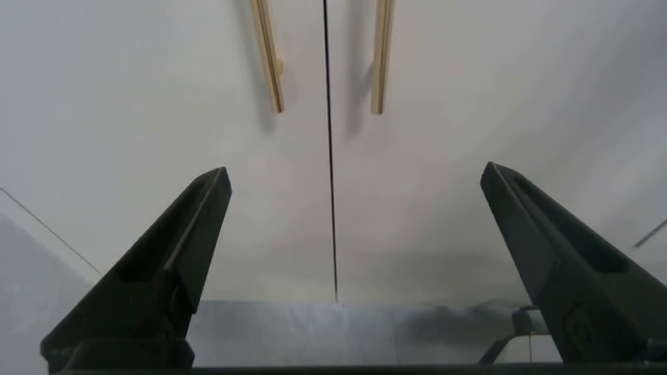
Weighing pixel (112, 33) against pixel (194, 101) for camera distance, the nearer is pixel (112, 33).
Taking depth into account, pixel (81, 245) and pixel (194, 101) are 350 mm apart.
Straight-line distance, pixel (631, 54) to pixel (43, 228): 672 mm.
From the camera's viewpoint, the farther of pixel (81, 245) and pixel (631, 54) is pixel (81, 245).
